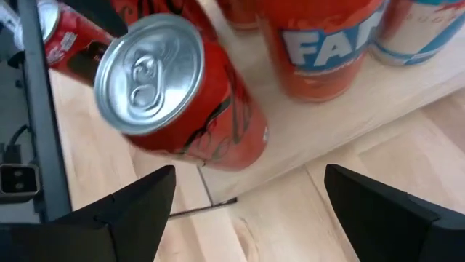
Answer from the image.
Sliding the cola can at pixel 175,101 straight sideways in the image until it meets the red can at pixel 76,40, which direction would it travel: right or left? Left.
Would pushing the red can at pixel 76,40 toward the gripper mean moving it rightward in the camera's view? Yes.
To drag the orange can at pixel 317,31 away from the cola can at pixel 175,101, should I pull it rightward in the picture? Yes.
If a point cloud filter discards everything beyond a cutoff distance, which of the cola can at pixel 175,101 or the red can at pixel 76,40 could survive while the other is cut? The cola can.
